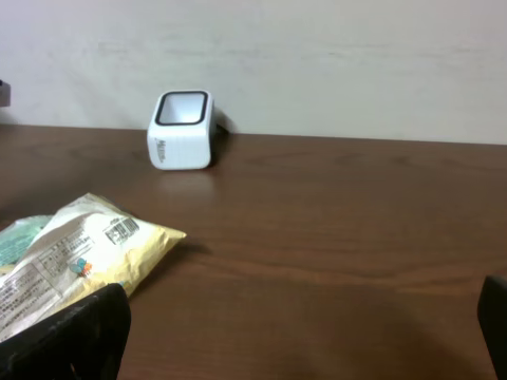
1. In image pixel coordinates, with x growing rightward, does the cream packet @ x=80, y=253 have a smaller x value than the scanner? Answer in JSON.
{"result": "yes"}
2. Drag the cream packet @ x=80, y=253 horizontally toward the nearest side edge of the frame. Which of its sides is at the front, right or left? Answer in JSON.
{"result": "left"}
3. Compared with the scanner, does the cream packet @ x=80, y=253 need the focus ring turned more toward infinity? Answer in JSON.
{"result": "no"}
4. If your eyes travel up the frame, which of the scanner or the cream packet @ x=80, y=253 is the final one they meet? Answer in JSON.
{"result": "the scanner"}
